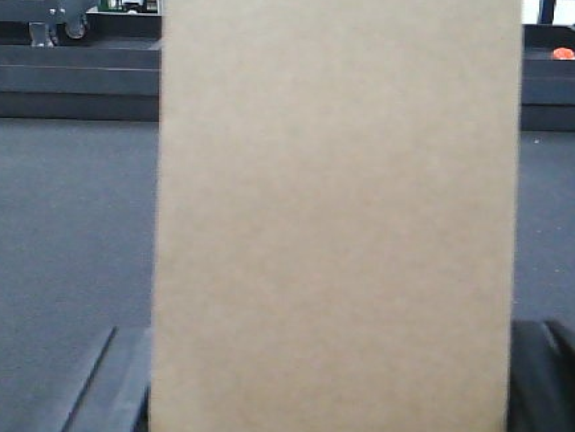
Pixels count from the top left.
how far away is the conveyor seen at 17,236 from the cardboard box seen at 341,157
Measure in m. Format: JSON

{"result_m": 0.657}

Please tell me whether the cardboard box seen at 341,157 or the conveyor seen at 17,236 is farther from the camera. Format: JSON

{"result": "conveyor"}

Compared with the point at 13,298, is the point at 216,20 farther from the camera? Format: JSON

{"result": false}

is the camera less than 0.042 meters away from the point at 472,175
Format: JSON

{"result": false}

